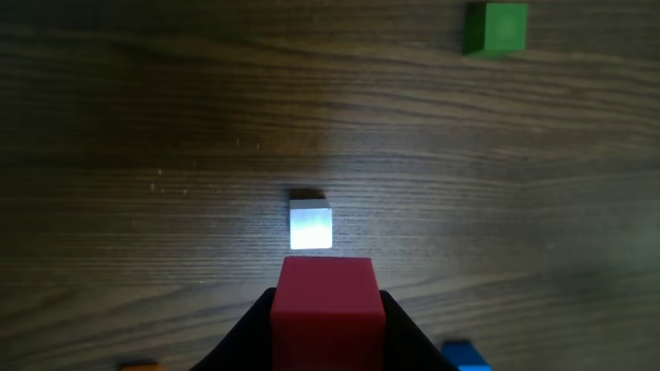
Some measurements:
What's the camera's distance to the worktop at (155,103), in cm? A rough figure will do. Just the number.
21
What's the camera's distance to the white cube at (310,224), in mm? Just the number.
209
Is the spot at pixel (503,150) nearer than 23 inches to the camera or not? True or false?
true
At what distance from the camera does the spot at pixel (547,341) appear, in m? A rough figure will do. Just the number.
0.27
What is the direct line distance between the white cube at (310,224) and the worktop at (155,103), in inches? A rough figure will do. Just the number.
5
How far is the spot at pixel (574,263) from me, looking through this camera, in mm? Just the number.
264
